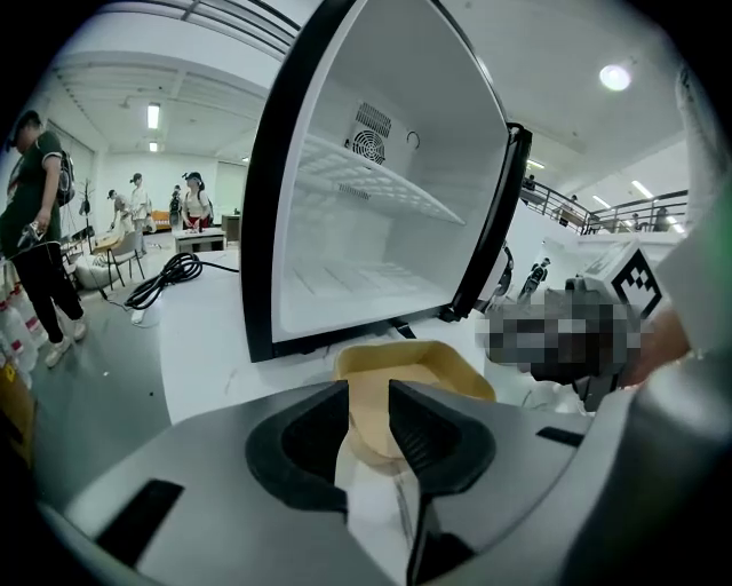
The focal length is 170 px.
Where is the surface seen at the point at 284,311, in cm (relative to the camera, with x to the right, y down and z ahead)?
(-9.2, 1.8, 17.5)

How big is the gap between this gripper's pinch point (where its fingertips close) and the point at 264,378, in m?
0.13

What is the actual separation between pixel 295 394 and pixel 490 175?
1.531 ft

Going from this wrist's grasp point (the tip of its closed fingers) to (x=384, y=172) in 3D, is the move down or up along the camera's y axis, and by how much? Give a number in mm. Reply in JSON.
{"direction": "up", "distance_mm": 191}

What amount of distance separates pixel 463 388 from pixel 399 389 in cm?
14.9

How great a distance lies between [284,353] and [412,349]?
15.2 cm

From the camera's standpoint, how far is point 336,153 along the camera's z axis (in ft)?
0.45

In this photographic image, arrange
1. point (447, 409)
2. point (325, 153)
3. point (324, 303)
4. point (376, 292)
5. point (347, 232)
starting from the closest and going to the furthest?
point (447, 409) < point (325, 153) < point (324, 303) < point (376, 292) < point (347, 232)

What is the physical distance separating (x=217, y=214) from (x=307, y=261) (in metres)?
5.31

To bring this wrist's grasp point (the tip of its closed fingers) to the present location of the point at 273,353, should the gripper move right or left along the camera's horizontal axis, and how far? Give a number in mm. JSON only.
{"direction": "left", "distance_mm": 101}

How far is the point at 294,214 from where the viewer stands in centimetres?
28.3

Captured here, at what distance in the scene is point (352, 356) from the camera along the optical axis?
181 millimetres

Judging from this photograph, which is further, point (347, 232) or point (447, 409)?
point (347, 232)

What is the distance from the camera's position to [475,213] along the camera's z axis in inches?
12.52

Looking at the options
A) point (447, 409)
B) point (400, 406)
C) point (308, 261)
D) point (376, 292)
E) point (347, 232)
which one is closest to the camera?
point (447, 409)

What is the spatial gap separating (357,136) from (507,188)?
327mm

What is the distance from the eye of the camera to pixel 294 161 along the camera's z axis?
91 mm

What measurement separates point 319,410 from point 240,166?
225.56 inches

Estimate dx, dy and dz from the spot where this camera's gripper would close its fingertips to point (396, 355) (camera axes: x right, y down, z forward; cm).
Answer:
(2.5, 2.2, 9.7)

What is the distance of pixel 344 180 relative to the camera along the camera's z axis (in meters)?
0.25

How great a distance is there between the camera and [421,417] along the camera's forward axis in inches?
2.70

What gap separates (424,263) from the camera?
0.42 m

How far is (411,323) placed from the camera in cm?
33.5

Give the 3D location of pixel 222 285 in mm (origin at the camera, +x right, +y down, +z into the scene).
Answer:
(-279, -19, 269)

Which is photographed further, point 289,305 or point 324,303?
point 324,303

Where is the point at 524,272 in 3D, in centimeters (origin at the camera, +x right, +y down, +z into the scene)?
(330.0, -47.8, 294.3)

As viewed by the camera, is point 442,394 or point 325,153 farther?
point 325,153
